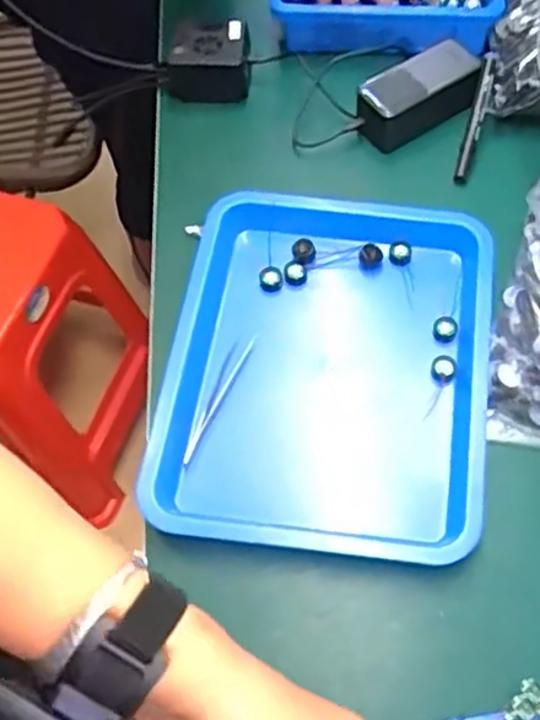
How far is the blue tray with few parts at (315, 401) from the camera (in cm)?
61.4
